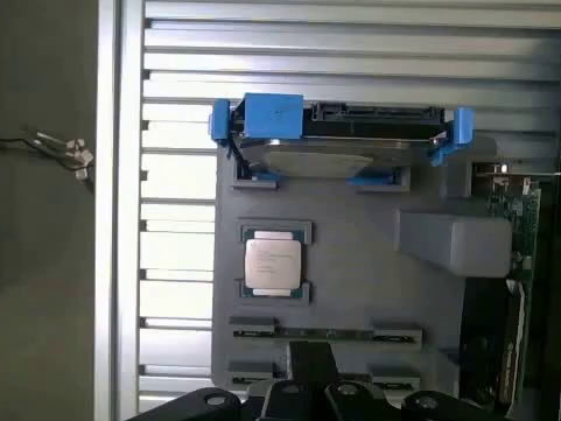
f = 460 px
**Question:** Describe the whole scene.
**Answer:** A grey fixture plate holding computer parts sits on a ribbed metal surface, seen from above. A processor chip and thin stick-like parts rest in grey holders, with a part in a blue-ended bracket above them and a green circuit board at the right. Black gripper parts show at the bottom edge, and some loose wires lie off to the left.

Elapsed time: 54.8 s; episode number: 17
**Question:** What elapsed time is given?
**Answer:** 54.8 s

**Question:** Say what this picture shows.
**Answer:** A top-down view of computer components held in a grey fixture on a ribbed metal table, with a black gripper at the bottom edge.

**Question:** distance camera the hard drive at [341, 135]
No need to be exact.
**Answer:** approximately 21 cm

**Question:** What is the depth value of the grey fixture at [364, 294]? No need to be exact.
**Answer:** approximately 36 cm

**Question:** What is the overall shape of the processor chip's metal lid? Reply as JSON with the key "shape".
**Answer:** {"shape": "roughly square with rounded corners"}

